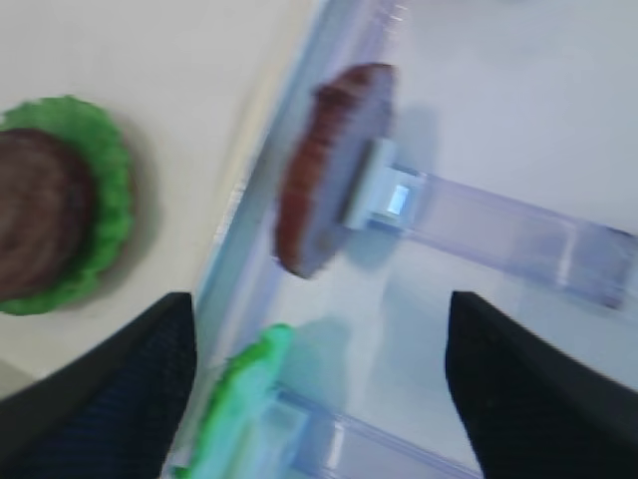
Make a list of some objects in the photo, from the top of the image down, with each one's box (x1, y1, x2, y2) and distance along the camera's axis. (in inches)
1. white cutting board: [0, 0, 322, 377]; 10.9 in
2. brown toy burger patty: [275, 64, 394, 278]; 6.2 in
3. brown toy burger patty: [0, 129, 95, 300]; 9.4 in

